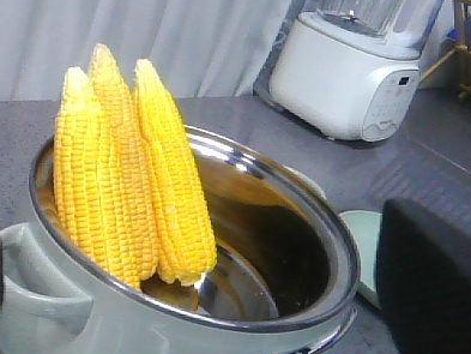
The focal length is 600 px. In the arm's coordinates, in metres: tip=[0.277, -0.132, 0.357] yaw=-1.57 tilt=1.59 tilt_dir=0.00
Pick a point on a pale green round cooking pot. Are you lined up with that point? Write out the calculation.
Pale green round cooking pot: pixel (85, 340)
Going straight down, the gripper lands: below the image
Gap right in the image: about 0.002 m
Gap up in the image: about 0.154 m
Image right, in the arm's axes = (cos(yaw), sin(yaw)) = (cos(-1.57), sin(-1.57)) = (0.001, -1.000)
Image up, in the arm's axes = (-sin(yaw), cos(yaw)) = (1.000, 0.001)
Move = gap right * image right + gap up * image up = 0.002 * (0.001, -1.000) + 0.154 * (1.000, 0.001) = (0.154, -0.002) m
New position = tip + move = (0.277, -0.132) + (0.154, -0.002) = (0.431, -0.134) m
Distance to move = sqrt(0.154^2 + (-0.002)^2) = 0.154 m
Lined up (within 0.02 m)? 0.154 >= 0.02, so no
